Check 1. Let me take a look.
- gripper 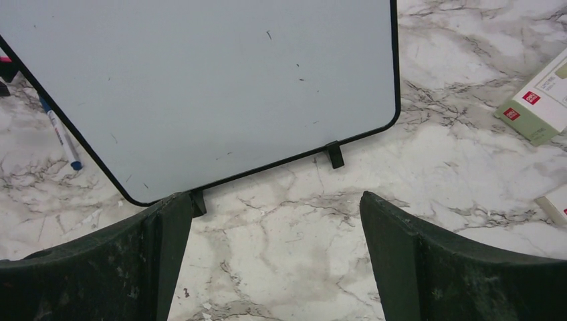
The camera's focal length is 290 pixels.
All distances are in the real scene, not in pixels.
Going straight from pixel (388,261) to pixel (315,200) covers 0.205 meters.
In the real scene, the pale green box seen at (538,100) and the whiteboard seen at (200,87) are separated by 0.335 meters, point to point.
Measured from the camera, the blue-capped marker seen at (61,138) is 0.376 meters away.
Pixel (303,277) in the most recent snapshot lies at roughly 0.291 meters from the camera.
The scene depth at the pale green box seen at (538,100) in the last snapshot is 0.293 meters.
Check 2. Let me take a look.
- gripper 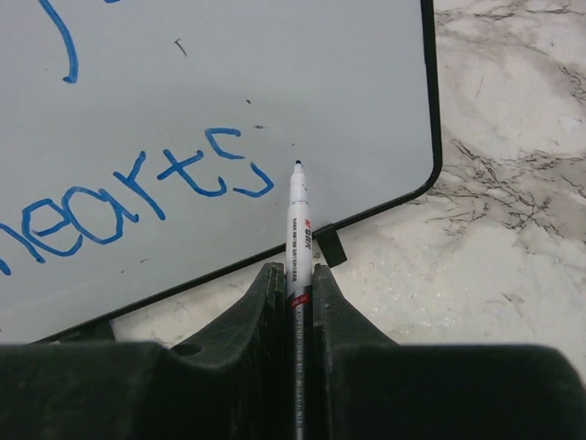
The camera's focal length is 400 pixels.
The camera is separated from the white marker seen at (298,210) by 0.165 meters.
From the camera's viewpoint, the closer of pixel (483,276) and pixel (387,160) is pixel (387,160).
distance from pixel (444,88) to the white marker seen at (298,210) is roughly 0.189 meters
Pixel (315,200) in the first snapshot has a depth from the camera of 0.316 meters.
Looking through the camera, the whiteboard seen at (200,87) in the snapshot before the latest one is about 0.250 meters away.
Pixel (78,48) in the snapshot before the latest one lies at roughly 0.218 meters from the camera.
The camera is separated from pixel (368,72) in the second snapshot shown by 0.182 meters.
